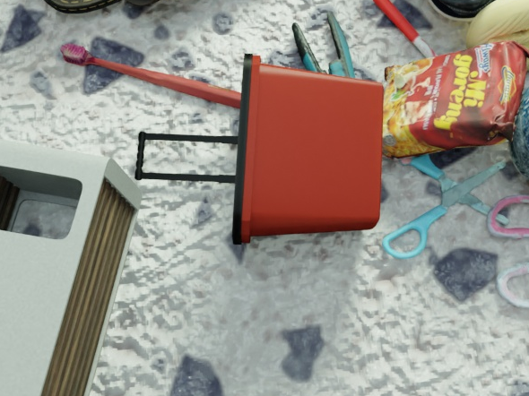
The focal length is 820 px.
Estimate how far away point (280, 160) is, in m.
0.601
